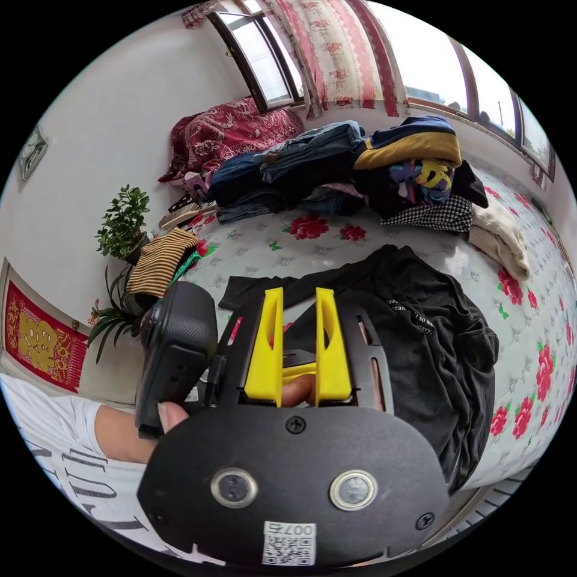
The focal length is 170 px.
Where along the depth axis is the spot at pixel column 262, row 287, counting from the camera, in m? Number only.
0.436
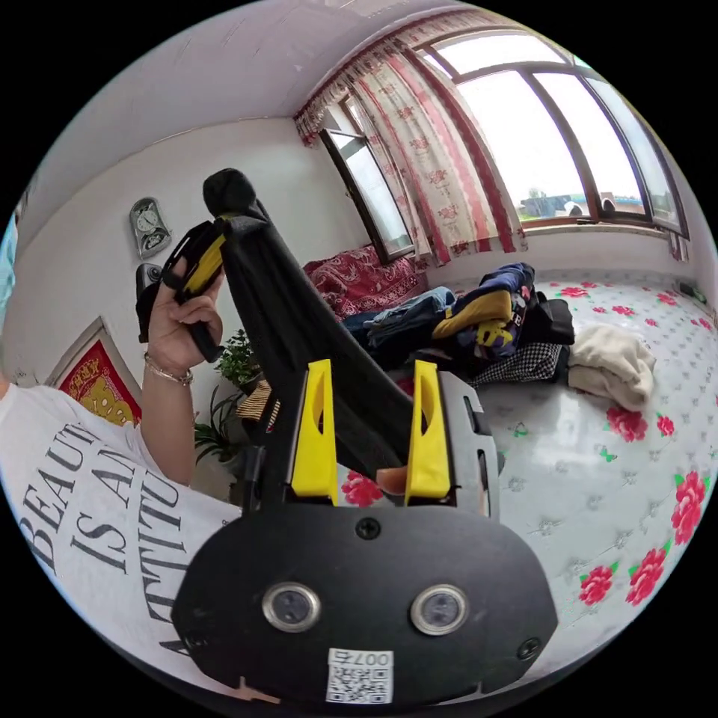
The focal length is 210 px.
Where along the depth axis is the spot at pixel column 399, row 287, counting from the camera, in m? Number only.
1.613
